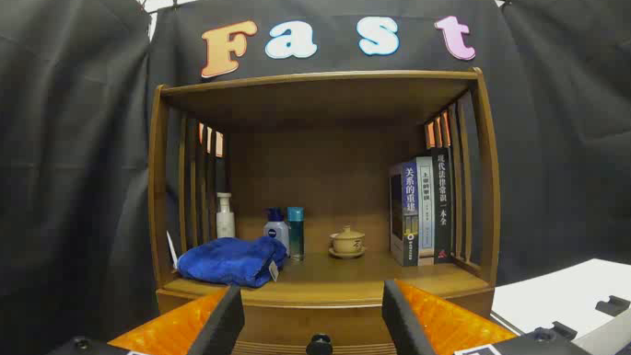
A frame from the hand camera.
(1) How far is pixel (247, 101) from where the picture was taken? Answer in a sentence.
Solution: By my estimate, pixel (247, 101) is 22.5 inches from the camera.
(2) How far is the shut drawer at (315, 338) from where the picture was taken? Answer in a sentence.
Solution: By my estimate, the shut drawer at (315, 338) is 16.0 inches from the camera.
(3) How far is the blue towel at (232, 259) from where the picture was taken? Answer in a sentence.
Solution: By my estimate, the blue towel at (232, 259) is 20.0 inches from the camera.
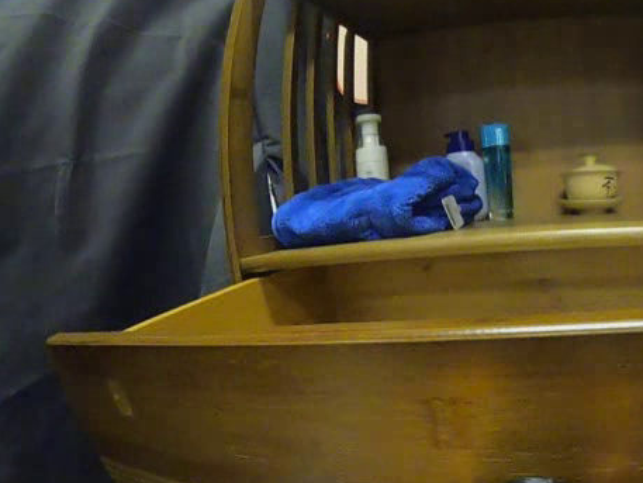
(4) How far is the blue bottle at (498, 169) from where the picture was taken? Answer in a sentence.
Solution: By my estimate, the blue bottle at (498, 169) is 22.9 inches from the camera.
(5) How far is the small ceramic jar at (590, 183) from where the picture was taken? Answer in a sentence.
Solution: By my estimate, the small ceramic jar at (590, 183) is 20.2 inches from the camera.
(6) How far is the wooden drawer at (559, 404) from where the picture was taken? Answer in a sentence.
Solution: By my estimate, the wooden drawer at (559, 404) is 4.6 inches from the camera.
